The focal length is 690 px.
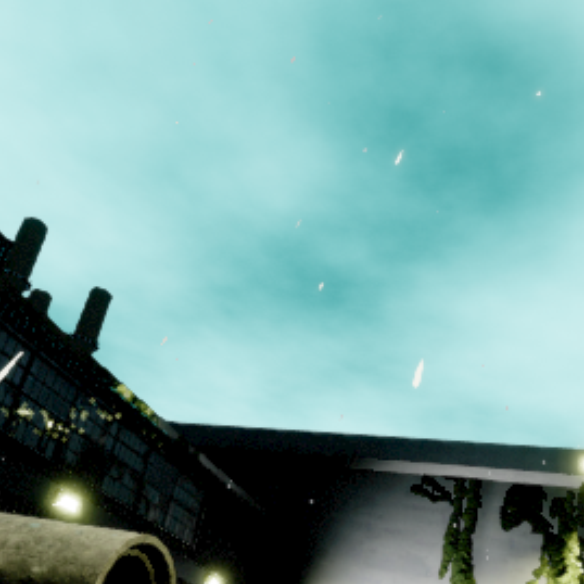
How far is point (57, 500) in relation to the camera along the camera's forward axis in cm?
1109

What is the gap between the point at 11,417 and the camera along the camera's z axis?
10649 millimetres

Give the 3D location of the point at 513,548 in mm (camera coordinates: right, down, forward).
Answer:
(5959, 7023, 17916)

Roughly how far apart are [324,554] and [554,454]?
701 centimetres

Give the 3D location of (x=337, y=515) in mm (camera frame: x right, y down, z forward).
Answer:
(1373, 6873, 20043)

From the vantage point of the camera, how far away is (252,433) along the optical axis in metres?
21.5

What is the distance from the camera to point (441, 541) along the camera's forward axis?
18.6 m

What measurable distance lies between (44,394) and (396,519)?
38.9 feet

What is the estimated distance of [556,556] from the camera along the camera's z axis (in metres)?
17.4

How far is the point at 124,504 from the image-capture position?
43.1ft

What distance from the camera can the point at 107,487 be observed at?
12691mm

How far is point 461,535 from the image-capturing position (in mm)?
18476

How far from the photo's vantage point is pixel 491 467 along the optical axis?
60.5 ft

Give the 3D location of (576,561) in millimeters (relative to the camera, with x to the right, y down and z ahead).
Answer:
(7358, 7089, 17216)

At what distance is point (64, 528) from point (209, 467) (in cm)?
1134
